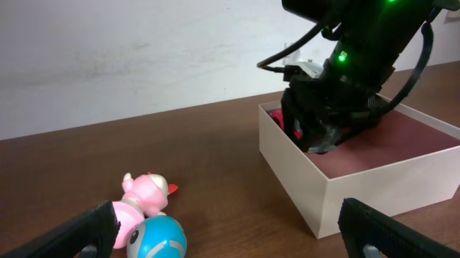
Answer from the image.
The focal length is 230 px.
> If a vertical line through the gripper splits the frame and I delete the piece lacking the blue ball, is it the right or left piece that gets deleted?
Right.
> In photo terms, if a rope tied to the blue ball is pulled rightwards, does the blue ball move away from the centre or toward the centre?
Toward the centre.
> Would tapping the pink toy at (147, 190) from the left move it closer to the middle of the image?
Yes.
> From the middle of the image, which direction, left or right, should a sideways sweep go so that it reaches the border having never met the pink toy?
Right.
